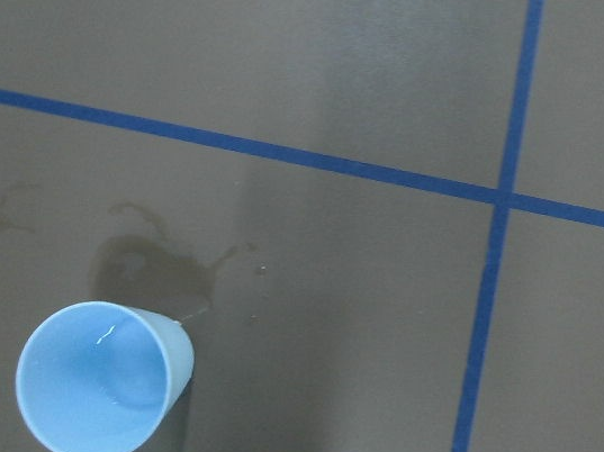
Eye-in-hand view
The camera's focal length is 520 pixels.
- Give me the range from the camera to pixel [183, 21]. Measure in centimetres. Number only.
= 35.3
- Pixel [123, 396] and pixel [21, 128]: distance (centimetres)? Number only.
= 19.1
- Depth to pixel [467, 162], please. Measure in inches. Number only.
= 13.1
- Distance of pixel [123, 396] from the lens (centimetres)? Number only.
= 31.9
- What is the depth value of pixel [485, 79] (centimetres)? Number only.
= 33.8
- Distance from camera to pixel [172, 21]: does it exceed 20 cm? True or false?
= true
